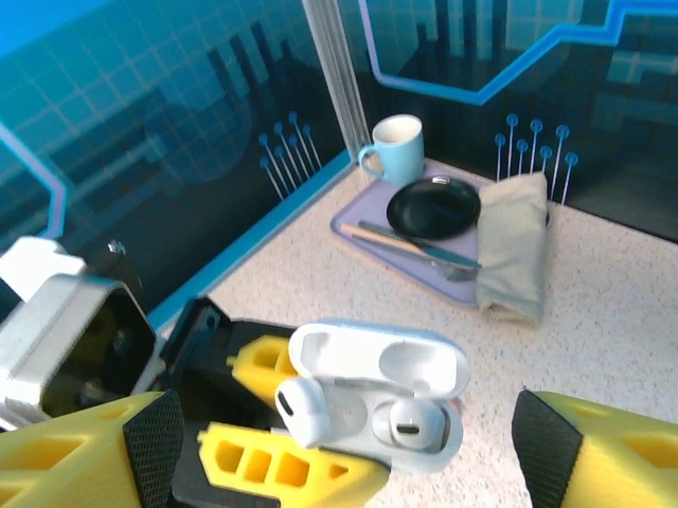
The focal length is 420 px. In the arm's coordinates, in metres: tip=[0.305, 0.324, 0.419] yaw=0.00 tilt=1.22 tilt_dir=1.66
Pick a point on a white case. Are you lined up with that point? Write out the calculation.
White case: pixel (373, 394)
Where the gripper would land if it went straight down: (390, 483)
Offset right in the image: about -0.001 m
Offset up in the image: about 0.023 m
Image right, in the arm's axes = (cos(yaw), sin(yaw)) = (cos(0.00), sin(0.00)) = (1.000, 0.000)
Image up, in the arm's axes = (-sin(yaw), cos(yaw)) = (0.000, 1.000)
Move = offset right * image right + offset up * image up = -0.001 * (1.000, 0.000) + 0.023 * (0.000, 1.000) = (-0.001, 0.023) m
Target = tip + move = (0.305, 0.324) + (-0.001, 0.023) = (0.304, 0.347) m
Distance to move = sqrt((-0.001)^2 + 0.023^2) = 0.023 m
Lined up (within 0.02 m)? 0.023 >= 0.02, so no
